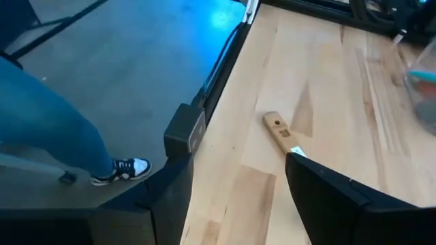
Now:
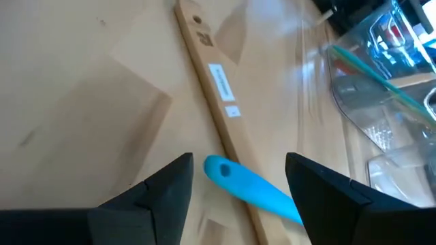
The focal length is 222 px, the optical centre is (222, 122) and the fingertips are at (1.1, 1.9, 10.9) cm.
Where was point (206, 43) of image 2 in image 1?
[286, 136]
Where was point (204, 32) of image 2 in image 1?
[283, 129]
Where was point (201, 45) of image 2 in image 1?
[283, 138]
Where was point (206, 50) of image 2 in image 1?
[287, 139]
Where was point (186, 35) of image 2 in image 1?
[273, 135]
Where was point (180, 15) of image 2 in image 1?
[267, 124]
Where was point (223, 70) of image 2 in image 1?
[301, 149]
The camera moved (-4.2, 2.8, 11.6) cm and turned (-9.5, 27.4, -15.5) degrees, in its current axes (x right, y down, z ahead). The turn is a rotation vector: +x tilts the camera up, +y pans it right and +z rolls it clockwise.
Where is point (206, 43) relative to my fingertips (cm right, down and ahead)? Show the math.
In image 1: (286, 136)
Lens distortion: small
Corrected for the turn = (286, 136) rotated by (9.5, -27.4, 15.5) degrees = (178, 101)
Disparity in y = 101 − 43 = 58 px
Pixels from centre = 101 − 122 = -21 px
Depth = (focal length × move down − pixels from centre × move ahead) ÷ disparity = (222 × 2.8 − (-21) × 11.6) ÷ 58 = (621.6 − (-243.6)) ÷ 58 = 865.2 ÷ 58 = 14.9 cm
Right of the camera = (x − centre x) × depth ÷ focal length = (206 − 222) × 14.9 ÷ 222 = -1.1 cm
Down from the camera = (y − centre y) × depth ÷ focal length = (43 − 122) × 14.9 ÷ 222 = -5.3 cm
Offset = (right, down, depth) − fingertips = (-1.1, -5.3, 14.9) − (1.1, 1.9, 10.9) = (-2.2, -7.2, 4.0) cm
If I closed now, would that point be between the fingertips? no
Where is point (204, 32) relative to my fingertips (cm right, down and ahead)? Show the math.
In image 1: (283, 129)
Lens distortion: small
Corrected for the turn = (283, 129) rotated by (9.5, -27.4, 15.5) degrees = (177, 93)
Disparity in y = 93 − 32 = 61 px
Pixels from centre = 93 − 122 = -29 px
Depth = (focal length × move down − pixels from centre × move ahead) ÷ disparity = (222 × 2.8 − (-29) × 11.6) ÷ 61 = (621.6 − (-336.4)) ÷ 61 = 958 ÷ 61 = 15.7 cm
Right of the camera = (x − centre x) × depth ÷ focal length = (204 − 222) × 15.7 ÷ 222 = -1.3 cm
Down from the camera = (y − centre y) × depth ÷ focal length = (32 − 122) × 15.7 ÷ 222 = -6.4 cm
Offset = (right, down, depth) − fingertips = (-1.3, -6.4, 15.7) − (1.1, 1.9, 10.9) = (-2.4, -8.3, 4.8) cm
If I closed now, would that point be between the fingertips? no
